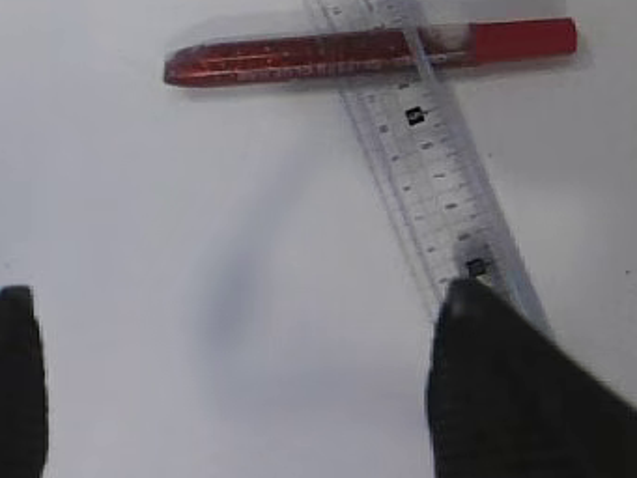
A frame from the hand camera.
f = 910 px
In this image, the red glitter glue pen sits on the gripper's right.
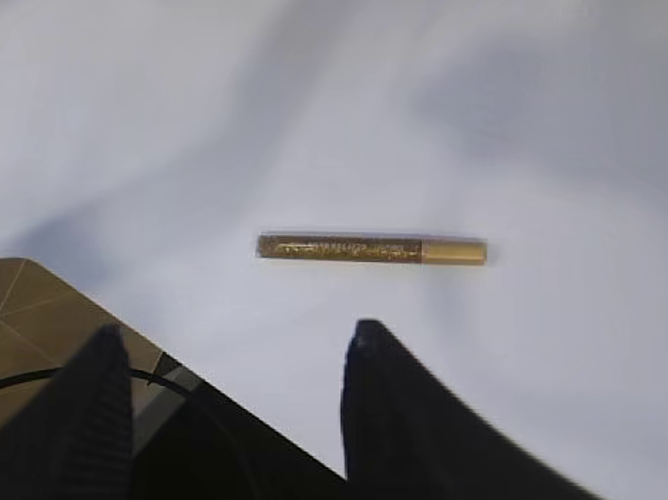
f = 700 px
In this image, the gold glue pen sits on the gripper's right.
